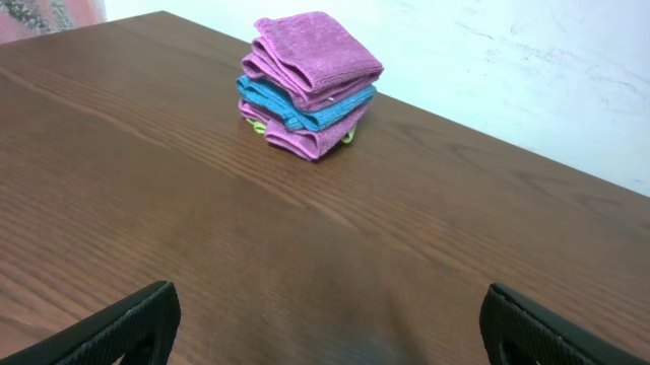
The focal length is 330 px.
Q1. What direction, left or right, puts the gripper in line with the purple cloth seen at 308,56? Tell me briefly.
A1. My answer: left.

Q2. would 20 inches of forward travel leave the gripper short of the blue cloth seen at 260,92
A2. Nope.

Q3. Is it a move to the right to line the TCP up with the blue cloth seen at 260,92?
A3. Nope.

Q4. Which direction along the image's vertical axis must the gripper shift to point at the purple cloth seen at 308,56? Tell me briefly.
A4. Up in the wrist-cam view.

